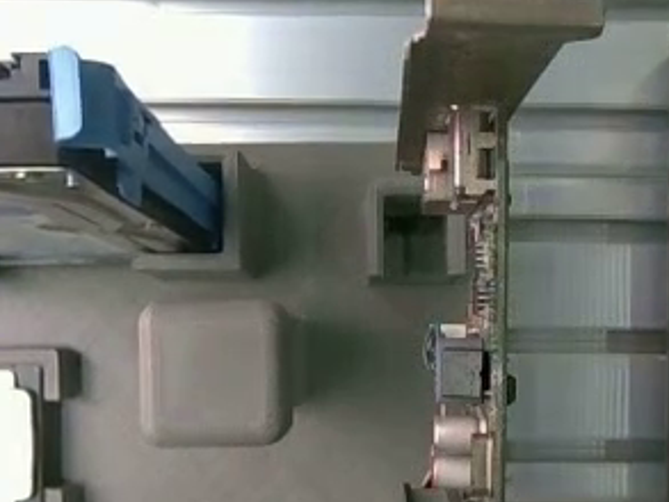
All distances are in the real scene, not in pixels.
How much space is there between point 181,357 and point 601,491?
19.6 centimetres

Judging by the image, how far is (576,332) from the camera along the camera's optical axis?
0.318m

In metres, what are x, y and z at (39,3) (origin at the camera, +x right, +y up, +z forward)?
(-0.103, 0.086, 0.342)

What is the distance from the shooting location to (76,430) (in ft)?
1.046

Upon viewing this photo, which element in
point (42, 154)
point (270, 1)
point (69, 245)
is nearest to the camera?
point (42, 154)

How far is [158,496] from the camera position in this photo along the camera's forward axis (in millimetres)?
316

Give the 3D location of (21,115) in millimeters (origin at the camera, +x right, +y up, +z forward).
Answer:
(-57, 24, 175)

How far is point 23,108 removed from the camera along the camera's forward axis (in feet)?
0.573

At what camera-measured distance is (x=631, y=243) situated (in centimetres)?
32.0

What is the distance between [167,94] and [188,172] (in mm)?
91

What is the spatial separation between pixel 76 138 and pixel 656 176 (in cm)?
22.5

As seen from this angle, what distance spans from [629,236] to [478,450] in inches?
7.65

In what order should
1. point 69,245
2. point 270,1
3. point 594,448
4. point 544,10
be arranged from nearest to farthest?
point 544,10 → point 69,245 → point 594,448 → point 270,1

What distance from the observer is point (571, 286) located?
32.0 centimetres

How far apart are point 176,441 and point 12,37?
0.213 m

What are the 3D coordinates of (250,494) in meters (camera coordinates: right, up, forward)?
(-0.030, -0.086, 0.314)

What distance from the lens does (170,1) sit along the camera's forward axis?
1.111 feet

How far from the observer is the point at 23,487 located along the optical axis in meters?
0.302

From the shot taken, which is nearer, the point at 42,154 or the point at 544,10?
the point at 544,10

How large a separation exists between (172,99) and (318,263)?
7.8cm

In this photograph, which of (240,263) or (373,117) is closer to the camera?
(240,263)

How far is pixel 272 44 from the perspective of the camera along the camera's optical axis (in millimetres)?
335

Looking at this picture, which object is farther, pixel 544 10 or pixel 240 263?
pixel 240 263
